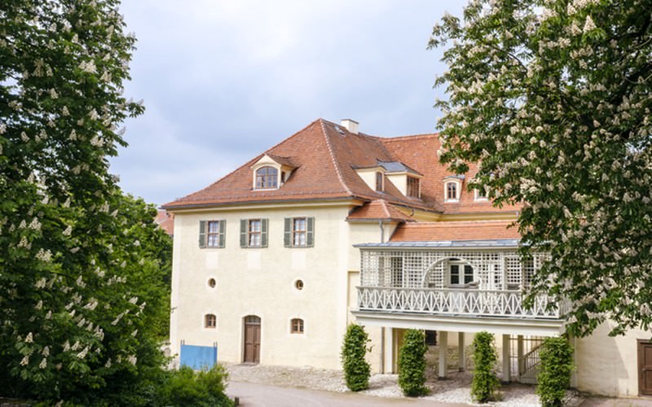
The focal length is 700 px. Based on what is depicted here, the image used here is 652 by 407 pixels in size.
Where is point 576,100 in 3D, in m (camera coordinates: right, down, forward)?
(3.76, -1.55, 10.47)

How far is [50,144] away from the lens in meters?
12.0

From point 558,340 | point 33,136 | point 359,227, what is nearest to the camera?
point 33,136

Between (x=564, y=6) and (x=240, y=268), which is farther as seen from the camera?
(x=240, y=268)

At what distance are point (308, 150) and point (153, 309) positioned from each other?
14.5 metres

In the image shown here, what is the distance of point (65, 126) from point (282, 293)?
57.5ft

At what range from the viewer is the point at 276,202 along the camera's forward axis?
2852 centimetres

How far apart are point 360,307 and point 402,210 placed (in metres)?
6.30

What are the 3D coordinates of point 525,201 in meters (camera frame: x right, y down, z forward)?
(3.28, -0.03, 11.49)

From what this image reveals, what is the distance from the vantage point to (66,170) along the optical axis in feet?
40.7

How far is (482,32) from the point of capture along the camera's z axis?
12289 millimetres

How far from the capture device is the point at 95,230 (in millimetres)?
12578

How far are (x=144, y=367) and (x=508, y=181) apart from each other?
8.61m

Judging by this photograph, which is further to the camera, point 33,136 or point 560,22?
point 33,136

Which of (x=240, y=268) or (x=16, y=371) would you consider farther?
(x=240, y=268)

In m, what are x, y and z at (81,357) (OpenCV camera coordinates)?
(-3.83, 2.42, 10.91)

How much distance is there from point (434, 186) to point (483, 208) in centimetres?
296

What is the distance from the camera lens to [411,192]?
31.5 meters

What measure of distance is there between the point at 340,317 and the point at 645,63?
60.3 feet

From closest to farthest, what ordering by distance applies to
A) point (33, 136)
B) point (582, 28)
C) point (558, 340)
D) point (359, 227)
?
point (582, 28) < point (33, 136) < point (558, 340) < point (359, 227)

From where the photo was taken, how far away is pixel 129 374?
14688mm

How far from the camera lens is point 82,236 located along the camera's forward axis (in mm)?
12938

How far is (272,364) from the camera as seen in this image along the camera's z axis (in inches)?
1128
